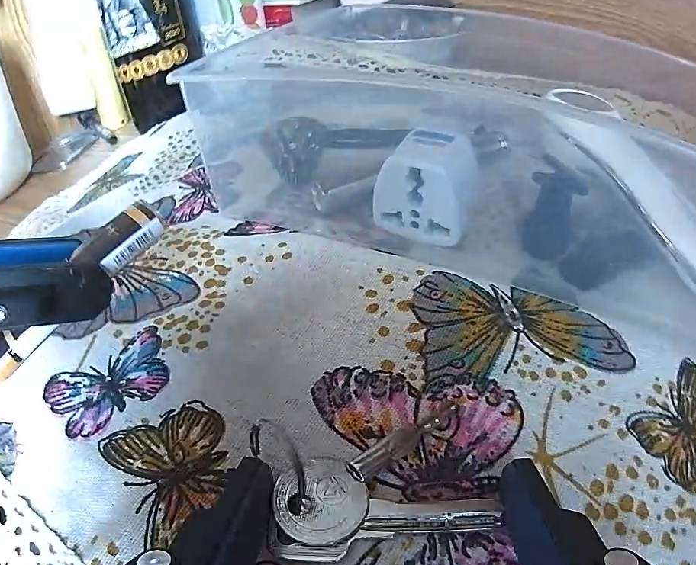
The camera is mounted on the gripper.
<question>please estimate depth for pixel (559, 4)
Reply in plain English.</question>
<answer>305 millimeters or so.</answer>
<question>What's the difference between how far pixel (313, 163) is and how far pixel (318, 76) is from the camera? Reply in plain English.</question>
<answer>Something like 28 millimeters.</answer>
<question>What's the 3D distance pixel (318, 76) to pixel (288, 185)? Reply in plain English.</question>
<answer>Around 52 millimeters.</answer>
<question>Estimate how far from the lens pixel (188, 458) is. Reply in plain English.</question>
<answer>Somewhere near 124 millimeters.</answer>
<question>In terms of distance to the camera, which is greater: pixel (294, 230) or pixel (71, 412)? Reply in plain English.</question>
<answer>I'd go with pixel (294, 230).</answer>
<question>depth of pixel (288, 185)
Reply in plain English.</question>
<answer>I'd say 182 millimeters.</answer>
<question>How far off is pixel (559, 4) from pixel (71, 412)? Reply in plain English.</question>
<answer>~411 millimeters</answer>
